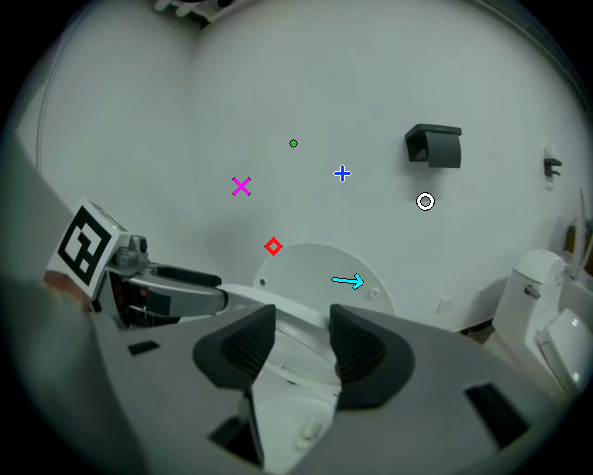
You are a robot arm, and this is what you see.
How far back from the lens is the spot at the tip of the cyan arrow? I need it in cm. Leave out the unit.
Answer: 23.4
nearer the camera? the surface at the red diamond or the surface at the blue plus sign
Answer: surface at the blue plus sign
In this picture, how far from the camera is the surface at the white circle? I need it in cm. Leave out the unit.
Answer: 40.5
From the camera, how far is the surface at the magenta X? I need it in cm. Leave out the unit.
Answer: 57.4
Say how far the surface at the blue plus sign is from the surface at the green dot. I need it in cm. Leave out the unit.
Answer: 21.8
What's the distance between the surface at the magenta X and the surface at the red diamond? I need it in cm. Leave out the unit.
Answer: 30.3
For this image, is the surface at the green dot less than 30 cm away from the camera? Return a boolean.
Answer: false
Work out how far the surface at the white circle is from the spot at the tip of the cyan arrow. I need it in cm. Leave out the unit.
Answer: 43.5
